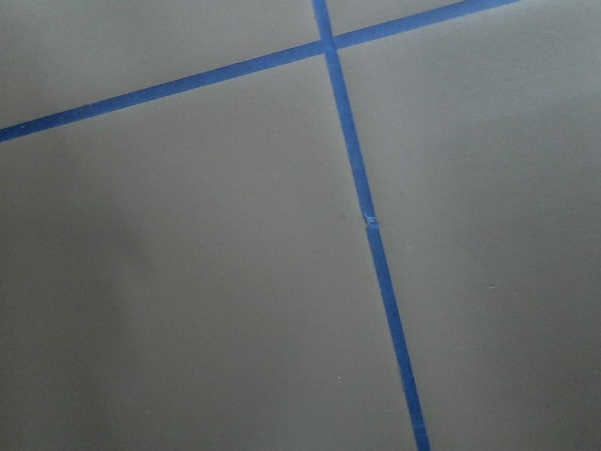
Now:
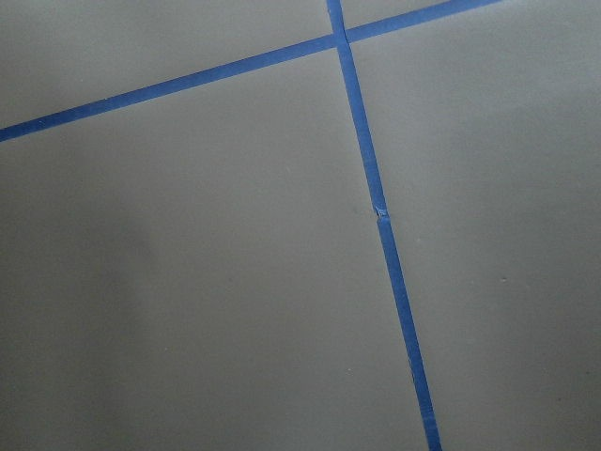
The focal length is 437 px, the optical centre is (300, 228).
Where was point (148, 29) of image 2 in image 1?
[133, 34]
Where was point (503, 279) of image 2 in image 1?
[491, 286]
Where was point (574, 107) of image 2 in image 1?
[560, 115]
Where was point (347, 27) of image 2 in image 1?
[335, 34]
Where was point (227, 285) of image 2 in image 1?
[214, 293]
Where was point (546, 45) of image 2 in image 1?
[532, 53]
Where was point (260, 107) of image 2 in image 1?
[247, 114]
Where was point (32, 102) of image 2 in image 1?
[13, 108]
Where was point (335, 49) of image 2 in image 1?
[323, 56]
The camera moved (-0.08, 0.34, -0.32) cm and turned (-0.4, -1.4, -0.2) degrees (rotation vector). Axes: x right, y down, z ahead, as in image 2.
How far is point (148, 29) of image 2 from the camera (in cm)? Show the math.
Match in image 1: (133, 34)
Lens distortion: small
Corrected for the turn = (133, 34) rotated by (0.4, 1.4, 0.2) degrees = (145, 32)
Shift in x = 145 - 148 = -3 px, too small to triangulate
Depth ~ 33.5 cm
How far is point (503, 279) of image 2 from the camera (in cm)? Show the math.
Match in image 1: (491, 286)
Lens distortion: small
Corrected for the turn = (491, 286) rotated by (0.4, 1.4, 0.2) degrees = (503, 284)
Shift in y = 284 - 279 = 5 px, too small to triangulate
Depth ~ 32.5 cm
